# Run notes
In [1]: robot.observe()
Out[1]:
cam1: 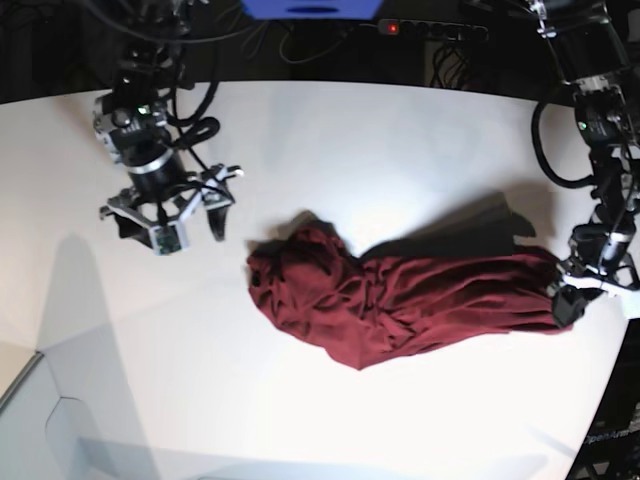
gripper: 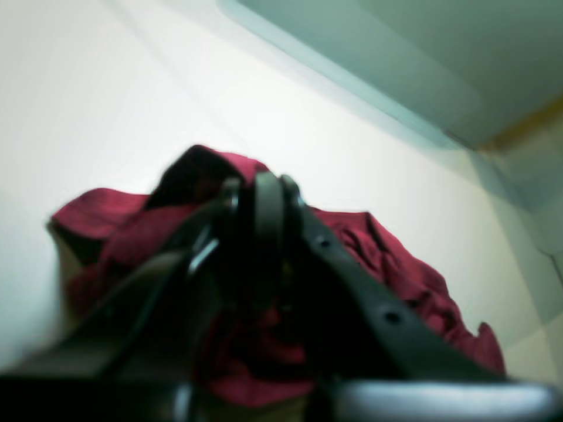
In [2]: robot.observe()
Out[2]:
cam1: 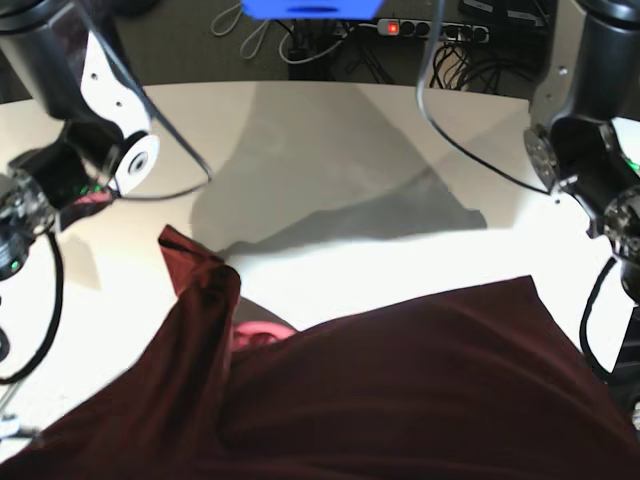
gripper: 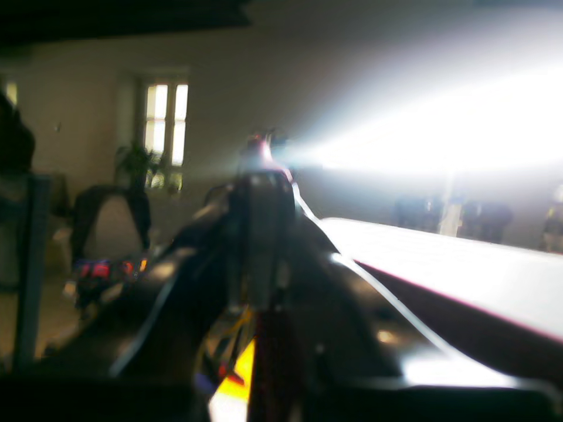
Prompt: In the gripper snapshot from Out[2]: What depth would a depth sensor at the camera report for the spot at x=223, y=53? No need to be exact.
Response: 269 centimetres

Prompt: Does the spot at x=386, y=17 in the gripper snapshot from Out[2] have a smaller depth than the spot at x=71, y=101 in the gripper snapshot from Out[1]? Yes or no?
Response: no

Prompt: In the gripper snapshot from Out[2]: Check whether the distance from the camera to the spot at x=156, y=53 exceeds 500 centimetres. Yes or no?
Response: no

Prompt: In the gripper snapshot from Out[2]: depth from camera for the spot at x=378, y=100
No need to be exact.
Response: 245 centimetres

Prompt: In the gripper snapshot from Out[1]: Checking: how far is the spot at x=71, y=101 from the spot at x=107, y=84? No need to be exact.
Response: 5 centimetres

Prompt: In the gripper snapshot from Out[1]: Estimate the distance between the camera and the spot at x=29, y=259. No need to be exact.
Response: 21 centimetres

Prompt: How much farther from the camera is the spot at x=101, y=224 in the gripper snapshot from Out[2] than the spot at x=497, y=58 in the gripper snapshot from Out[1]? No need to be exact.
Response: 105 centimetres

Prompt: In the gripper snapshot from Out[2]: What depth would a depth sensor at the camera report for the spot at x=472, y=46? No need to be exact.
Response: 228 centimetres

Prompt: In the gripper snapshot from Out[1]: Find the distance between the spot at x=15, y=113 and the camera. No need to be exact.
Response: 26 centimetres

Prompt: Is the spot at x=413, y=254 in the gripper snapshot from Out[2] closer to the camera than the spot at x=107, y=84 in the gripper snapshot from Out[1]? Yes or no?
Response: no

